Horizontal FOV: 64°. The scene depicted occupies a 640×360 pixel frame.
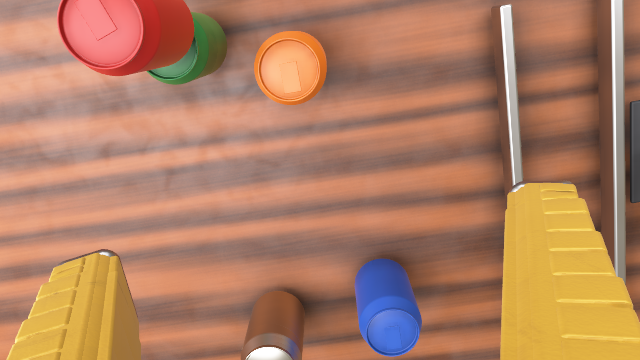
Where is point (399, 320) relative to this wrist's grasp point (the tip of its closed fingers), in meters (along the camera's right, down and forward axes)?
(0.074, 0.105, 0.307)

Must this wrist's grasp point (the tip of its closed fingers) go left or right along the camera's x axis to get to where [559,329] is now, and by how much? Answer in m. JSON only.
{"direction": "right", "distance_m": 0.041}

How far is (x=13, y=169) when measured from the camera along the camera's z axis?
0.548 metres

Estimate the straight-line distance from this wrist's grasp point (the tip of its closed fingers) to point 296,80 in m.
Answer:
0.267

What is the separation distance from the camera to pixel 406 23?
502 mm

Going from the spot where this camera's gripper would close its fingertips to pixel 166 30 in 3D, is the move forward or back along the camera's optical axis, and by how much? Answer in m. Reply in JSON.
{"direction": "forward", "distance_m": 0.154}

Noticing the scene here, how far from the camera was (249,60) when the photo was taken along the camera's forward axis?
1.686ft

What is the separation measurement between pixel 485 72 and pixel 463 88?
26 millimetres

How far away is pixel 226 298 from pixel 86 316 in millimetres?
482

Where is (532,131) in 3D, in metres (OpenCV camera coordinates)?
(0.220, -0.050, 0.531)

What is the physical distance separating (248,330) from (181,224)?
138 mm

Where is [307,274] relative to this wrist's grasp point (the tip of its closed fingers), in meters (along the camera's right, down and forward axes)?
(-0.013, 0.082, 0.412)

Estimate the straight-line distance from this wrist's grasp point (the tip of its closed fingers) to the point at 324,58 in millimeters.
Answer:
282

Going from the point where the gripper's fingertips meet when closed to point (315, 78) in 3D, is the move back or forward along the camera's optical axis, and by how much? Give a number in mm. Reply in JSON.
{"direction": "forward", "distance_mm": 247}

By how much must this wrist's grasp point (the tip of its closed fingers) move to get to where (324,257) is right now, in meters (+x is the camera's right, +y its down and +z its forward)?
(0.006, 0.062, 0.406)

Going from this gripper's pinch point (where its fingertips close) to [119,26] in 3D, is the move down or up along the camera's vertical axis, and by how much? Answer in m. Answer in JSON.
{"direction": "up", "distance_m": 0.113}

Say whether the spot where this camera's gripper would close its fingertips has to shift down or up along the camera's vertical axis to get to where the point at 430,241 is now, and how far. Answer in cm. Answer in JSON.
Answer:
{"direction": "down", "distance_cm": 4.3}

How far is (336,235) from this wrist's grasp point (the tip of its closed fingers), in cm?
40.1

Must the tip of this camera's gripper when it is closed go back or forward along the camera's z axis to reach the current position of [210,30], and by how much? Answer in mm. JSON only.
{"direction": "forward", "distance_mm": 273}

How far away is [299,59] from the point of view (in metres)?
0.409
